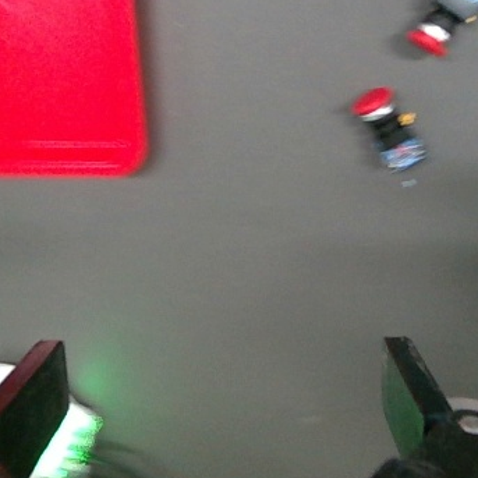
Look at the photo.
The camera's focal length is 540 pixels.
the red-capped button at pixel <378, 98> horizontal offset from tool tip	11.9 cm right
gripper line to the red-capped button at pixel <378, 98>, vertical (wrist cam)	9.9 cm up
